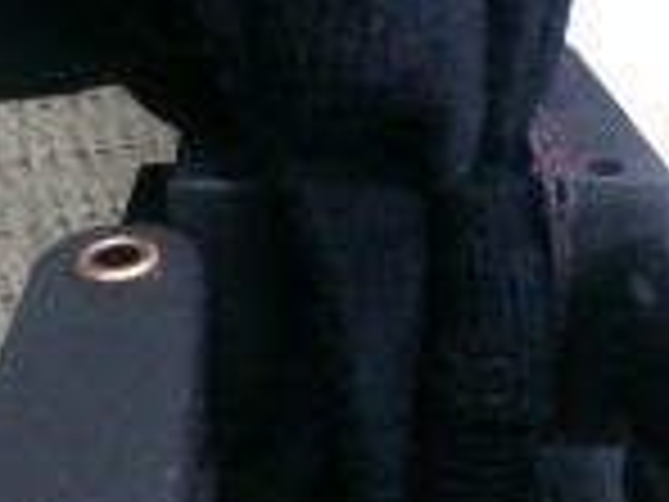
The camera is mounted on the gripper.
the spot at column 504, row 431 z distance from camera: 8 cm
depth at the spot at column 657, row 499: 8 cm
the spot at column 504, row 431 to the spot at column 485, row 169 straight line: 2 cm
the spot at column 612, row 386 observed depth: 9 cm
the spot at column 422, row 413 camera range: 9 cm
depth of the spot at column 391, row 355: 8 cm
